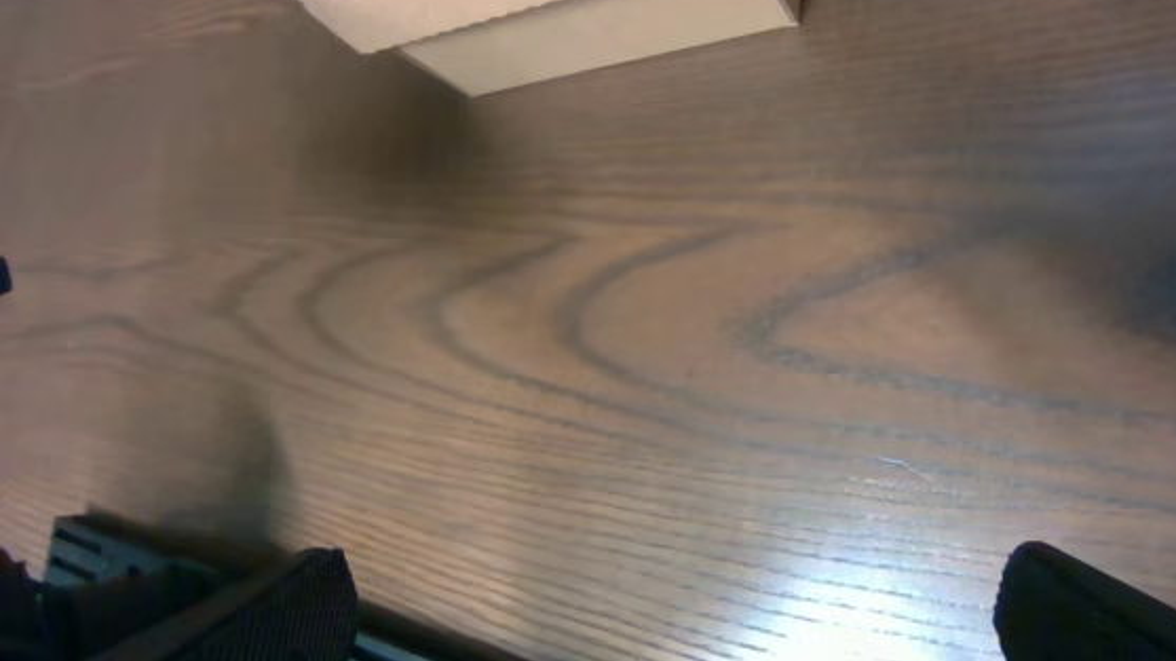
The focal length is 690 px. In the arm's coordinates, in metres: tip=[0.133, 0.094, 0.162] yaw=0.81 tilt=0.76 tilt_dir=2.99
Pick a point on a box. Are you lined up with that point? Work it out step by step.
Box: at (503, 28)
Where the gripper would land if lowered vertically: (903, 515)
Error right in the image ≈ -0.151 m
Error up in the image ≈ 0.207 m
Image right, in the arm's axes = (cos(yaw), sin(yaw)) = (cos(0.81), sin(0.81)) = (0.689, 0.724)
Image up, in the arm's axes = (-sin(yaw), cos(yaw)) = (-0.724, 0.689)
Move = error right × image right + error up × image up = -0.151 × (0.689, 0.724) + 0.207 × (-0.724, 0.689) = (-0.254, 0.033) m
New position = tip + move = (0.133, 0.094) + (-0.254, 0.033) = (-0.121, 0.127) m
Length of the move = √((-0.254)² + 0.033²) = 0.256 m
Lined up (within 0.02 m)? 0.256 ≥ 0.02, so no
